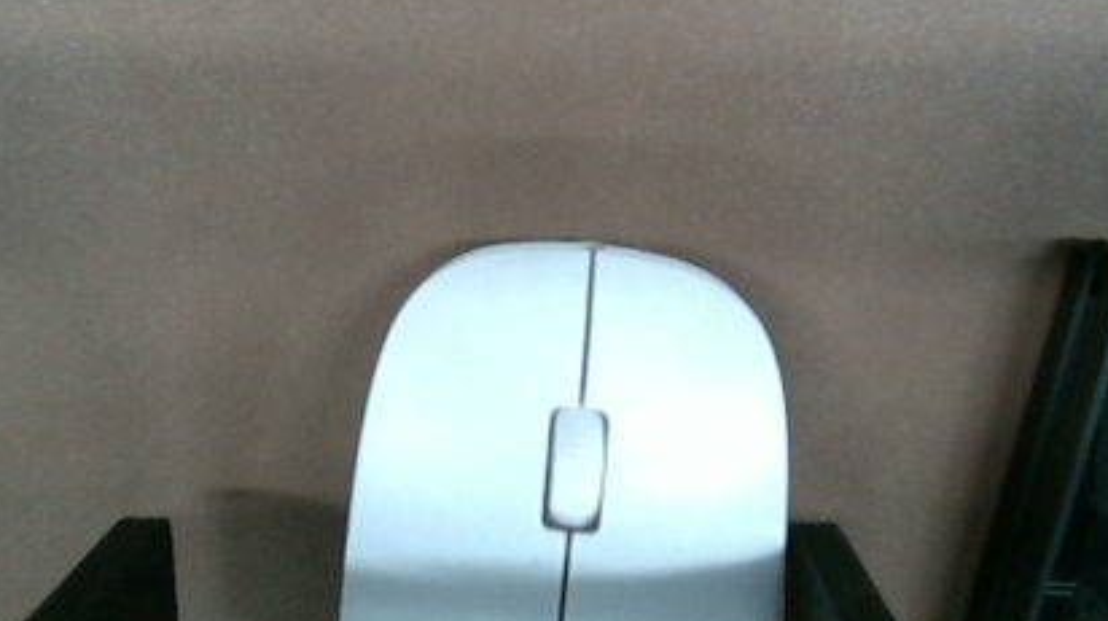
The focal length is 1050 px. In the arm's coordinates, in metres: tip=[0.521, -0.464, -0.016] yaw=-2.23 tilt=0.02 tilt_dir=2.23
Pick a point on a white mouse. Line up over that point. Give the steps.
White mouse: pixel (566, 533)
Where the gripper would land: (480, 588)
Error right in the image ≈ 0.014 m
Error up in the image ≈ 0.025 m
Image right, in the arm's axes = (cos(yaw), sin(yaw)) = (cos(-2.23), sin(-2.23)) = (-0.612, -0.790)
Image up, in the arm's axes = (-sin(yaw), cos(yaw)) = (0.790, -0.612)
Move = error right × image right + error up × image up = 0.014 × (-0.612, -0.790) + 0.025 × (0.790, -0.612) = (0.011, -0.026) m
New position = tip + move = (0.521, -0.464) + (0.011, -0.026) = (0.532, -0.490) m
Length of the move = √(0.011² + (-0.026)²) = 0.028 m
Lined up to begin with (within 0.02 m)? 0.028 ≥ 0.02, so no
